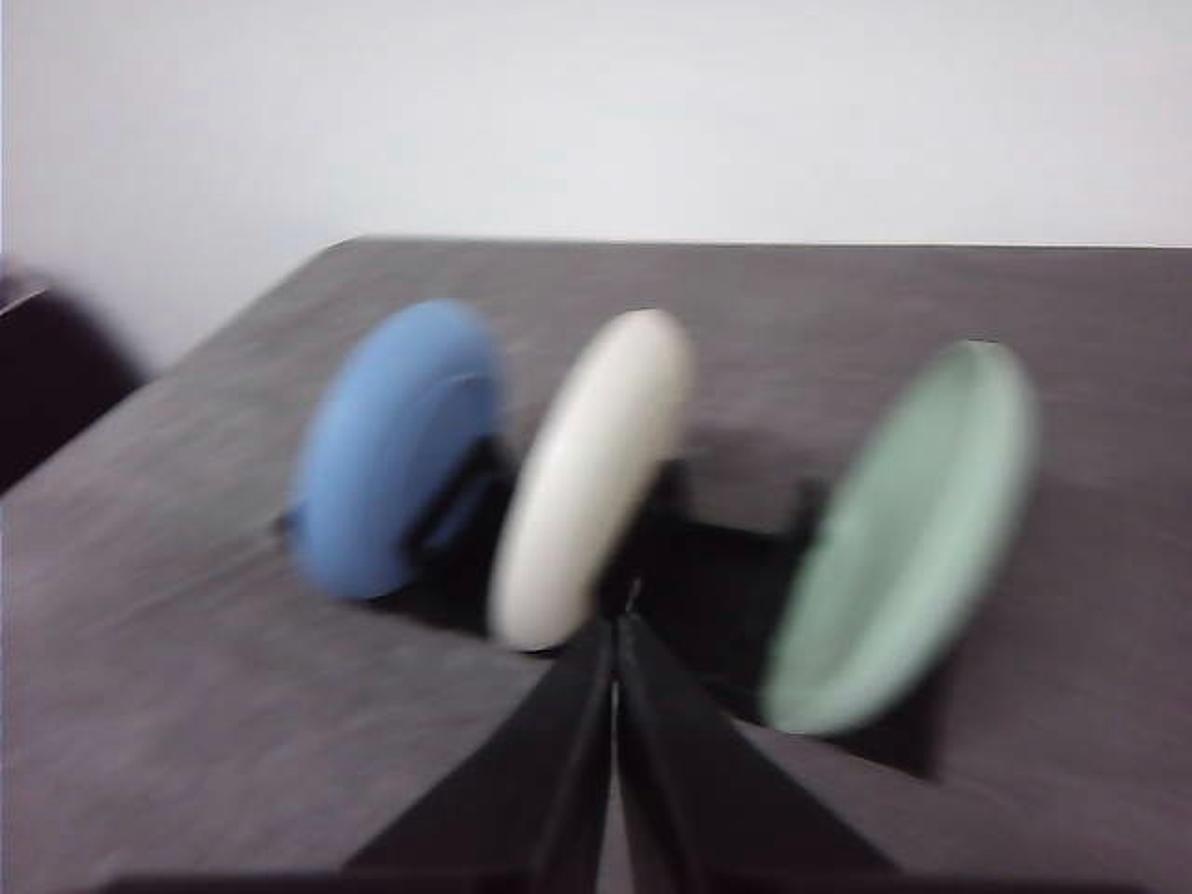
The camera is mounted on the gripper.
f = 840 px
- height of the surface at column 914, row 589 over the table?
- around 6.0 inches
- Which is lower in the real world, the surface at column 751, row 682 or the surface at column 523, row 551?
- the surface at column 751, row 682
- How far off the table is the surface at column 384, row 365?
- around 7.1 inches
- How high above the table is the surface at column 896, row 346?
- around 0.0 inches
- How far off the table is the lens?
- around 15.7 inches
